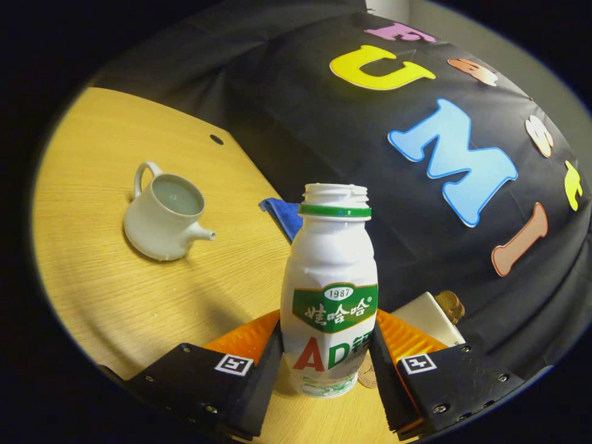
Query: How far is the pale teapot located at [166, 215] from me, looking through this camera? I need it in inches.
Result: It's roughly 5.7 in from the lens.
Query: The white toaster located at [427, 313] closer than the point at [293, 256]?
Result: No
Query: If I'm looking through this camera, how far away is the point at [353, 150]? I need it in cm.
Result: Roughly 48.9 cm.
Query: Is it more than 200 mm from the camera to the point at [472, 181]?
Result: Yes
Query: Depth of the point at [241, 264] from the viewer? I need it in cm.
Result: 27.5 cm from the camera.
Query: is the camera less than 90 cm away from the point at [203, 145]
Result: Yes
